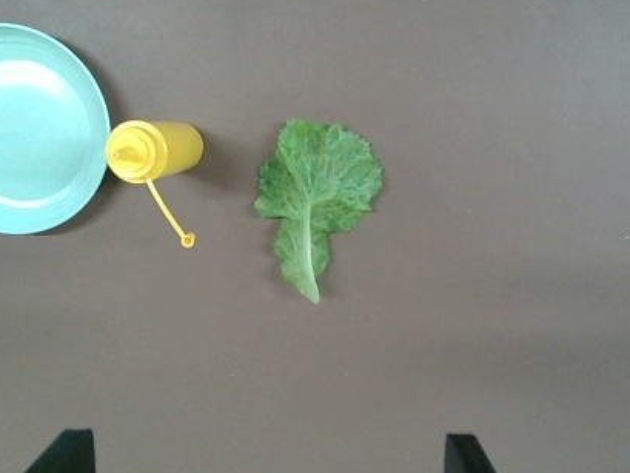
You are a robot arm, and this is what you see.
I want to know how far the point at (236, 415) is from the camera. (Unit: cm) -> 64.3
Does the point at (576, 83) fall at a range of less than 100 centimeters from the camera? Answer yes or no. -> Yes.
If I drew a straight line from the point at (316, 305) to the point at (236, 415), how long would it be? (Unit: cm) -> 15.1
